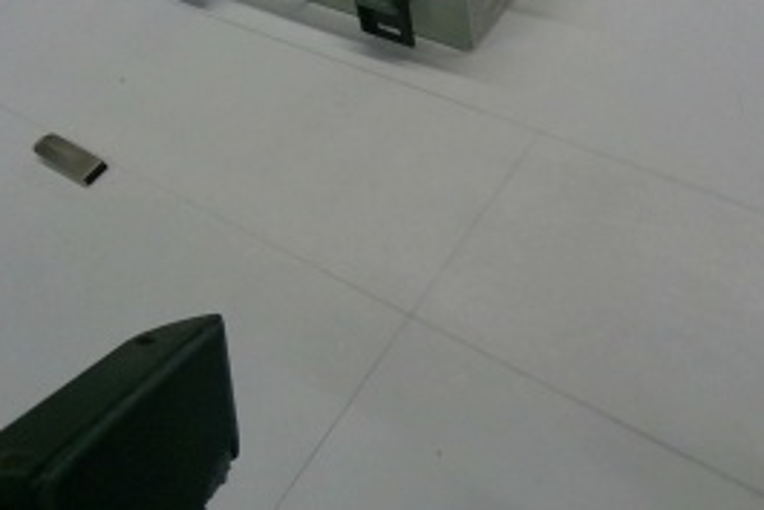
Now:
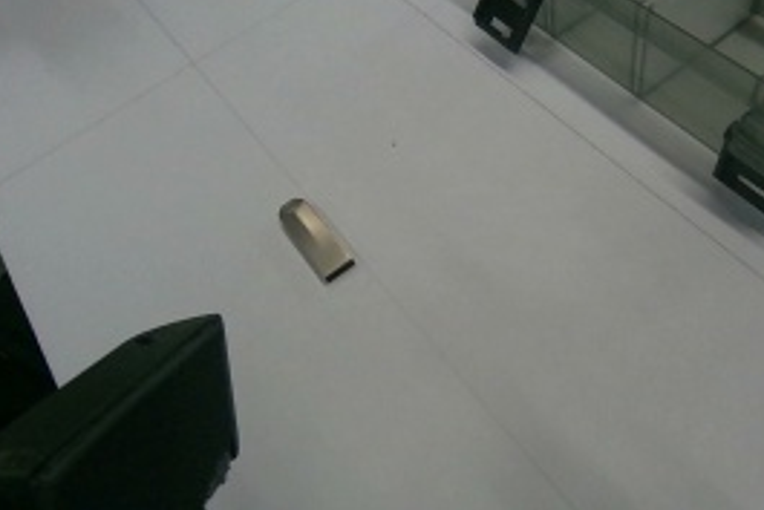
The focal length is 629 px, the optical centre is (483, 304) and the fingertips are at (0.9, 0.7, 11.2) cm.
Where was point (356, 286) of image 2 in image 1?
[113, 181]
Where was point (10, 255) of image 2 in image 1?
out of view
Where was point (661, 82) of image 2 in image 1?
out of view
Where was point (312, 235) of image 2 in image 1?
[64, 156]
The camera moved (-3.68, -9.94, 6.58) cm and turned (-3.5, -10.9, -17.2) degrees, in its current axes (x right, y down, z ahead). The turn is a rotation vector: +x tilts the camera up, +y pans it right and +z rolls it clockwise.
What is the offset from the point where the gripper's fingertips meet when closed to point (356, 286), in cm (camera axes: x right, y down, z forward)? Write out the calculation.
Same point in image 1: (113, 181)
Lens distortion: small
Corrected for the turn = (113, 181) rotated by (3.5, 10.9, 17.2) degrees = (306, 72)
Shift in y = 72 - 286 = -214 px
Pixels from centre = 72 - 304 = -232 px
Depth = (focal length · move down - pixels from centre · move ahead) / shift = (629 · (-9.94) - (-232) · 6.58) / (-214) = (-6252.26 - (-1526.56)) / (-214) = -4725.7 / (-214) = 22.1 cm
Right of the camera = (x - centre x) · depth / focal length = (356 - 483) · 22.1 / 629 = -4.5 cm
Down from the camera = (y - centre y) · depth / focal length = (286 - 304) · 22.1 / 629 = -0.6 cm
From the fingertips = (right, down, depth) - fingertips = (-4.5, -0.6, 22.1) - (0.9, 0.7, 11.2) = (-5.4, -1.3, 10.9) cm
Would closing now pinch that exact spot? no
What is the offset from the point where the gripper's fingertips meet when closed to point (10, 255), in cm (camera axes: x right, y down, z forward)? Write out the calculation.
Same point in image 1: out of view, so can't triangulate
Estimated depth ≈ 24.5 cm
Right of the camera ≈ -18.6 cm
Down from the camera ≈ -2.0 cm
From the fingertips = (right, down, depth) - fingertips = (-18.6, -2.0, 24.5) - (0.9, 0.7, 11.2) = (-19.5, -2.7, 13.3) cm
Would closing now pinch that exact spot? no
